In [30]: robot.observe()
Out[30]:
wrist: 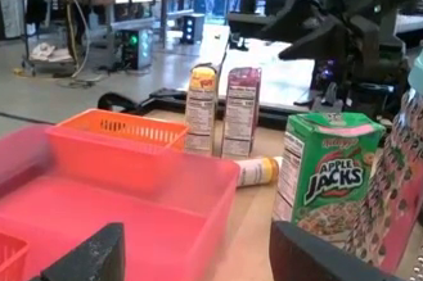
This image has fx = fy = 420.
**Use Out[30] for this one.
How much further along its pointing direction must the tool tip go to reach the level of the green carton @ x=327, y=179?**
Approximately 9.9 in

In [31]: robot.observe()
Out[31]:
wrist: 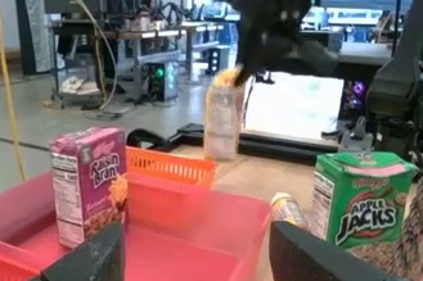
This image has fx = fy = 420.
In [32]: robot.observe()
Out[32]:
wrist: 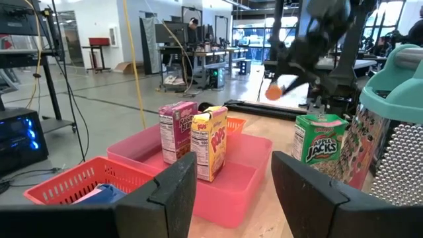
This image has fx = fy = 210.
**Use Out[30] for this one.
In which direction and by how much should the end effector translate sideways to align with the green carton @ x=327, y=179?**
Right 5.6 in

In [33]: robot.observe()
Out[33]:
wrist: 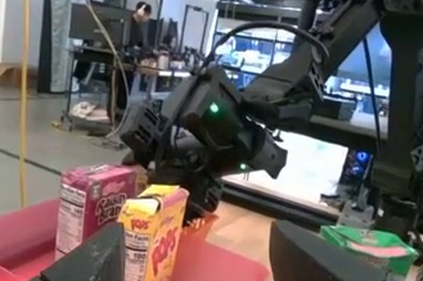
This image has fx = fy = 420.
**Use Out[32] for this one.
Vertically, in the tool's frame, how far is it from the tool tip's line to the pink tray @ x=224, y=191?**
Down 4.5 in

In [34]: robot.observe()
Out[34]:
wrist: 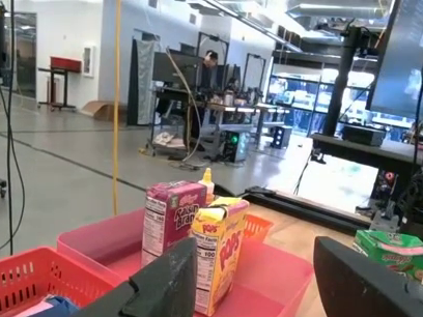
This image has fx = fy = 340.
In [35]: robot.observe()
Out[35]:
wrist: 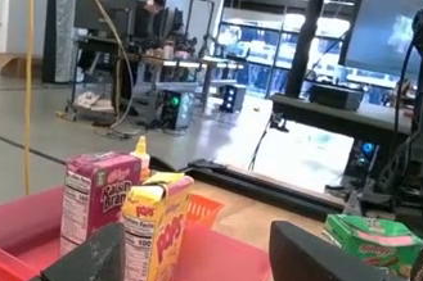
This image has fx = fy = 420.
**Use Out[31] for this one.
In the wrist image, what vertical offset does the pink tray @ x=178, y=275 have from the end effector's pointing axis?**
Down 7.3 in

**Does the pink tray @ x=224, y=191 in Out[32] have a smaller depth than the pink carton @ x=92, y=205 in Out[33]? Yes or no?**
Yes

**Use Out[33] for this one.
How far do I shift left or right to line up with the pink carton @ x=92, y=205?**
Left 2.9 in

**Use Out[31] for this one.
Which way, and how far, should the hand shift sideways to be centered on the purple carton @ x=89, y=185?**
Left 3.0 in

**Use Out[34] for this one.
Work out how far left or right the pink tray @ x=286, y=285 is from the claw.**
Right 2.8 in

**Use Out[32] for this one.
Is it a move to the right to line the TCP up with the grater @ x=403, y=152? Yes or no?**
Yes

